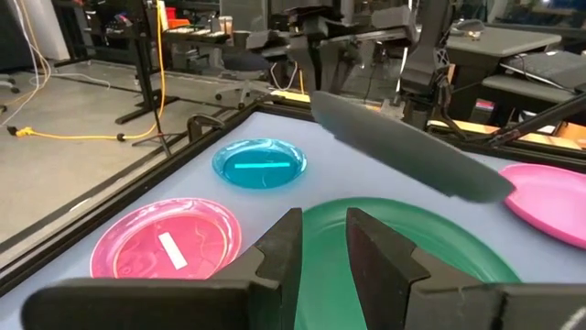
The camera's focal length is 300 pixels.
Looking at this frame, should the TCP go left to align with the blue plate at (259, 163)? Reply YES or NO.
YES.

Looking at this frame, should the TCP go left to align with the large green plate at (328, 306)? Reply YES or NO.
NO.

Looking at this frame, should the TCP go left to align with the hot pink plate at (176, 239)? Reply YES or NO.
YES.

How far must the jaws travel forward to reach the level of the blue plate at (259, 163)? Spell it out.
Thirty-eight centimetres.

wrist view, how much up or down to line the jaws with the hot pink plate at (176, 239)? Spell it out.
Down fifteen centimetres.

